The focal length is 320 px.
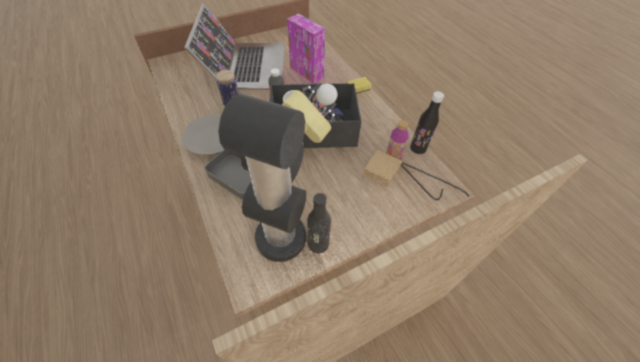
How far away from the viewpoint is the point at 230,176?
1.041m

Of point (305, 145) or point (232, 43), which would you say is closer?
point (305, 145)

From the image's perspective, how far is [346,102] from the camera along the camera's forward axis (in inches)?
48.05

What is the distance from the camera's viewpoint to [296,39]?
1.262m

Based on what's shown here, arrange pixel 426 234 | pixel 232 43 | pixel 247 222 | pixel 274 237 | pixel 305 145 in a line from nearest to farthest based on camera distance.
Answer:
pixel 426 234, pixel 274 237, pixel 247 222, pixel 305 145, pixel 232 43

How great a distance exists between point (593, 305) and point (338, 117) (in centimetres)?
141.6

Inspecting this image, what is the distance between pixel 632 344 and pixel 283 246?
1.556 m

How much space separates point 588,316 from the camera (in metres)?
1.401

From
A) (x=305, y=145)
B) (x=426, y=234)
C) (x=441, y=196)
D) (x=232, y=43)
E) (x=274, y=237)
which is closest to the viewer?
(x=426, y=234)

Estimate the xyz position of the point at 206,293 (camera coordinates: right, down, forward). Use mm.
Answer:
(-504, 500, 1429)

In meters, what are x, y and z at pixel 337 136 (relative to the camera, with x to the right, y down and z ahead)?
(0.060, -0.151, 1.086)

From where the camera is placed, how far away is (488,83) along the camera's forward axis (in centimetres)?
238.5

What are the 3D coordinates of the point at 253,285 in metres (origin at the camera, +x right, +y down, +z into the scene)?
(-0.171, 0.271, 0.835)

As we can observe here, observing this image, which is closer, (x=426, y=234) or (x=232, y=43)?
(x=426, y=234)

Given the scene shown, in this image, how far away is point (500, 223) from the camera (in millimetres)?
753

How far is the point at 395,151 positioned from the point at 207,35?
893 millimetres

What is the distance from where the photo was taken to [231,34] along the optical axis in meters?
1.519

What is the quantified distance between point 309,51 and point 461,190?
2.487ft

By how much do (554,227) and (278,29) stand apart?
68.15 inches

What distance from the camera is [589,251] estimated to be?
5.202 feet

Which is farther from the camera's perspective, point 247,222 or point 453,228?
point 247,222

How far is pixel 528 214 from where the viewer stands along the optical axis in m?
0.849

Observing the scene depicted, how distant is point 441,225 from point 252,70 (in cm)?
108.9
